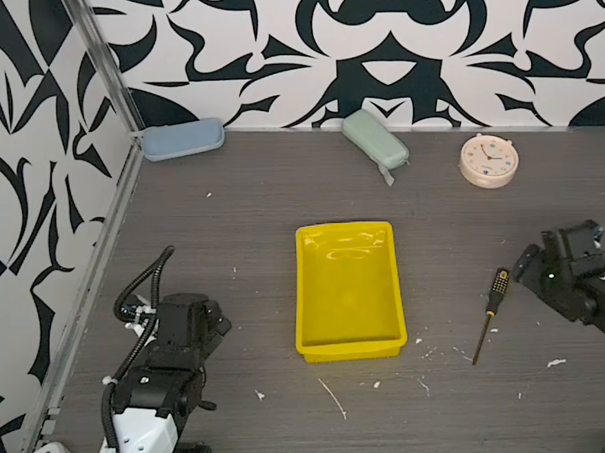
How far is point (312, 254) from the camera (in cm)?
102.6
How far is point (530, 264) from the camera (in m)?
0.814
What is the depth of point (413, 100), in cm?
122.4
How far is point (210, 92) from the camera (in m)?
1.197
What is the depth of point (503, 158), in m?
1.149
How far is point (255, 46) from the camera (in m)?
1.112
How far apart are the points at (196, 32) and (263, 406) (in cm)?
73.6
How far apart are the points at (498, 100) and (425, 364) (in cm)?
63.9
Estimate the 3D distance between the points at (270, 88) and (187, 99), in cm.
19.7
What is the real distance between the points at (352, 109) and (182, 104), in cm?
39.9
